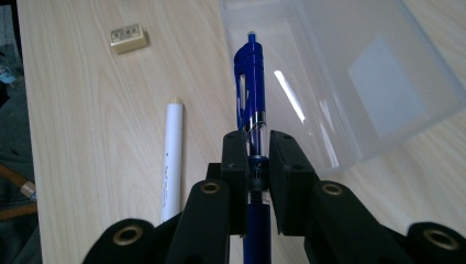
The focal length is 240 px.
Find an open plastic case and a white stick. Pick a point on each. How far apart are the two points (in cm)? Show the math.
Open plastic case: pixel (379, 70), depth ≈ 14.3 cm
White stick: pixel (172, 160), depth ≈ 17.5 cm
Gap across the image ≈ 14.5 cm
Depth gap = 17.5 - 14.3 = 3.2 cm
Straight-line distance = sqrt(gap across the image^2 + depth gap^2) = sqrt(14.5^2 + 3.2^2) = 14.8 cm
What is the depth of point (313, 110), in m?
0.20
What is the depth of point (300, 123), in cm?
19.5
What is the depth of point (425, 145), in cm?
18.1
